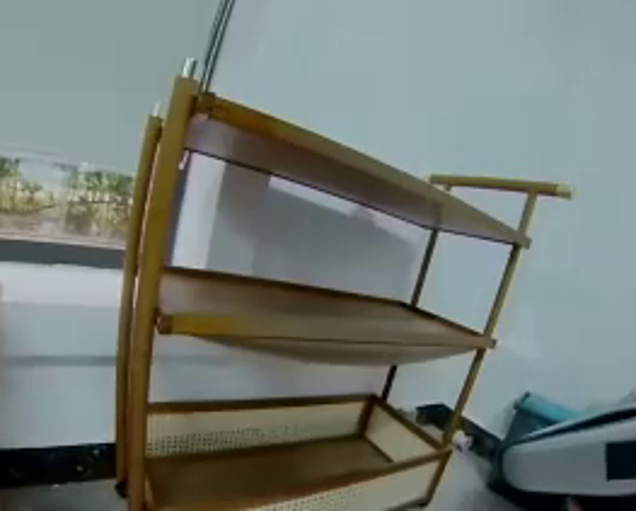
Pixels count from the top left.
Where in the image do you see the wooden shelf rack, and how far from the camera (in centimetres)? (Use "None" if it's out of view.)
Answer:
(301, 332), 43cm
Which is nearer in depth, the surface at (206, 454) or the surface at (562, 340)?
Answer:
Looks like the surface at (206, 454).
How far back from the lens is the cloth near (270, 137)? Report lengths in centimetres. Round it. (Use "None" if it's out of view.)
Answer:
None
